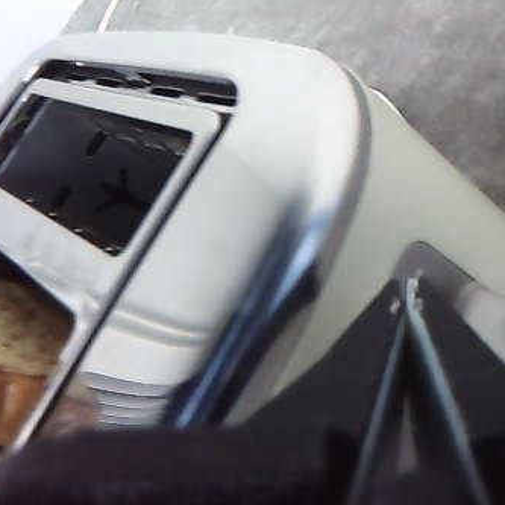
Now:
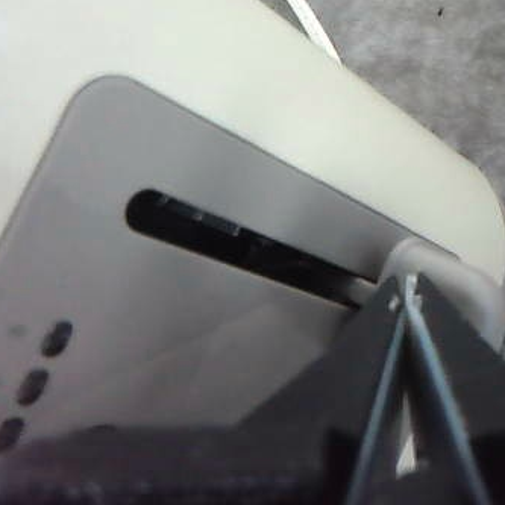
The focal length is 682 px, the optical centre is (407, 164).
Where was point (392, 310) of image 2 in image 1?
on the gripper
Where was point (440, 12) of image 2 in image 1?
out of view
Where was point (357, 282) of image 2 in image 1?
out of view
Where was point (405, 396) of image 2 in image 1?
on the gripper
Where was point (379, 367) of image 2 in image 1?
on the gripper
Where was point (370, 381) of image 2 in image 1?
on the gripper
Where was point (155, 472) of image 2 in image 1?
on the gripper
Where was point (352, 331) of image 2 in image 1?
on the gripper
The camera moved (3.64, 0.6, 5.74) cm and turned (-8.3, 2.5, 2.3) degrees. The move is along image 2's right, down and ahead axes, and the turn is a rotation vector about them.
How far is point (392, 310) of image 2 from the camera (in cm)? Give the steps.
In image 1: it moves with the camera, so can't triangulate
Depth by eye ≈ 11.3 cm
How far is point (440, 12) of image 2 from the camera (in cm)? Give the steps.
In image 1: out of view, so can't triangulate
Depth by eye ≈ 28.6 cm
